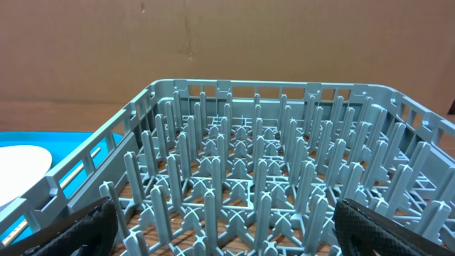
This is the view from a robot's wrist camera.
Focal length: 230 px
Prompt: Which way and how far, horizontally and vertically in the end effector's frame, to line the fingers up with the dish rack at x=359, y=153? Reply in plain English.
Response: Move 21.6 centimetres to the right and 12.4 centimetres down.

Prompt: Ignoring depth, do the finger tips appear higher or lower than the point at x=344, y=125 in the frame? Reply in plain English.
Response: In the frame, the finger tips appear lower than the point at x=344, y=125.

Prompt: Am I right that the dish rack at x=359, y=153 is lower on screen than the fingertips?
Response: No.

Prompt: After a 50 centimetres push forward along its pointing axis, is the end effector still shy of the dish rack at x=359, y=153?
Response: No.

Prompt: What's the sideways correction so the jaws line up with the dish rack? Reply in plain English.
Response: Around 21.6 centimetres to the right.

